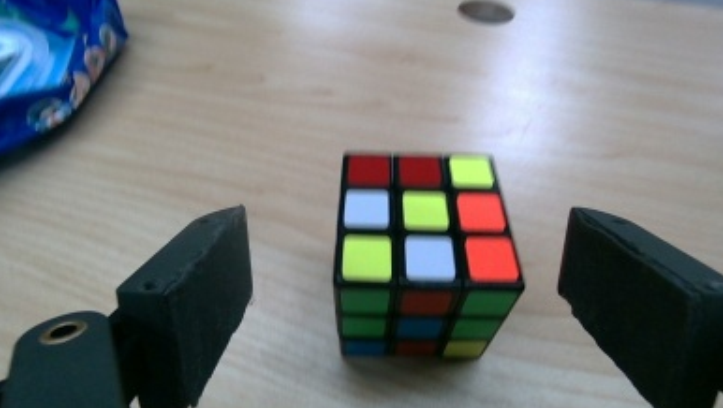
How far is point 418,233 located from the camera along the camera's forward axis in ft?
0.420

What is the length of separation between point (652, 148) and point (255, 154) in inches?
9.31

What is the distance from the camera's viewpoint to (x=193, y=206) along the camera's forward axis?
0.208 meters

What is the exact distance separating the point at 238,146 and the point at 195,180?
0.032 m

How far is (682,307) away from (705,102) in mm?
295

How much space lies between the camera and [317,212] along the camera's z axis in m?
0.206

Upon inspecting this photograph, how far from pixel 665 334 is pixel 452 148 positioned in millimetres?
183

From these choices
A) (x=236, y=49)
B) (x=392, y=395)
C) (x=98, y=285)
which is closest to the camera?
(x=392, y=395)

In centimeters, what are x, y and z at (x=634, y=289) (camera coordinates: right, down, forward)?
(4.8, 1.5, 7.0)

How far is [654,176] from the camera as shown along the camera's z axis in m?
0.225

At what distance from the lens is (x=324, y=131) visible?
24.7 centimetres

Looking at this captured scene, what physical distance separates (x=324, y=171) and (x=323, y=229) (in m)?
0.040

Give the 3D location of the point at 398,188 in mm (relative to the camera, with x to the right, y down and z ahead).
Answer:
(13, -5, 140)

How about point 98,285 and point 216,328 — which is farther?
point 98,285

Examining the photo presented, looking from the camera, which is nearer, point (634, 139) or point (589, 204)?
point (589, 204)

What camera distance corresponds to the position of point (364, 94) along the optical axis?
0.272 metres

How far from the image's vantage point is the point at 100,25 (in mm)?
268

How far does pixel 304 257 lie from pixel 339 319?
60 millimetres

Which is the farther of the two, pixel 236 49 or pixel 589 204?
pixel 236 49

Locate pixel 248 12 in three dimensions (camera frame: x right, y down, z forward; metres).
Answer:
(-0.097, -0.164, 0.348)

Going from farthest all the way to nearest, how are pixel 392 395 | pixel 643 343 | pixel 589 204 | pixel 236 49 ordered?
pixel 236 49
pixel 589 204
pixel 392 395
pixel 643 343

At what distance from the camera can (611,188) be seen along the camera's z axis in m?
0.219

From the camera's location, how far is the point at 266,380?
0.153 meters
